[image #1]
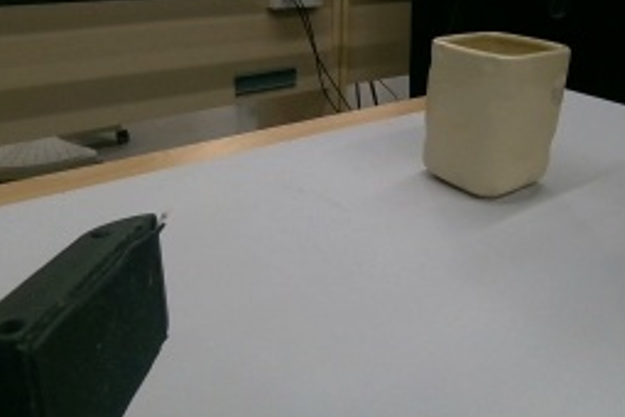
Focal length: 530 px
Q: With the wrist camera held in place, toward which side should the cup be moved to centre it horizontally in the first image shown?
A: Left
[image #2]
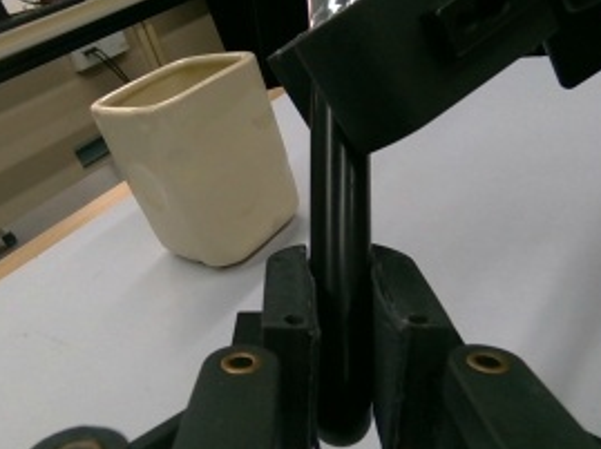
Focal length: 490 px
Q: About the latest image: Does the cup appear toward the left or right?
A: Left
